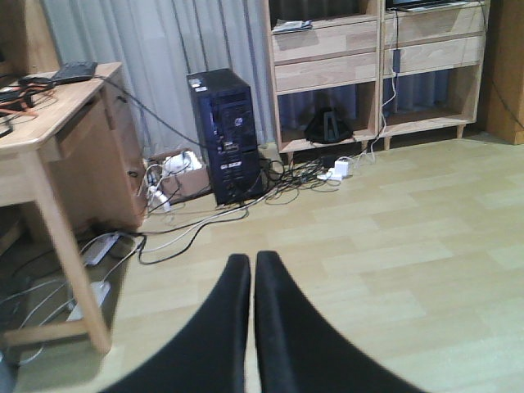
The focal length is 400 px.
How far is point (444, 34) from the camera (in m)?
2.160
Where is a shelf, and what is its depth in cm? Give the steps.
Location: (327, 74)
Edges: (271, 78), (481, 69)
Size in pixels = √((481 − 271)² + (78 − 69)²) = 210 px
True size ≈ 119.5 cm
Distance from the camera = focal length × true size ÷ size in pixels = 400 × 119.5 ÷ 210 = 227.6 cm
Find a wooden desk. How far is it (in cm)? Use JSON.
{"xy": [50, 124], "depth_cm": 112.2}
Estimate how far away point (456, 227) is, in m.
1.671
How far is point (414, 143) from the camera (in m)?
2.463
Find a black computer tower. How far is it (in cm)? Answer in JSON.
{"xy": [226, 134], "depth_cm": 192.5}
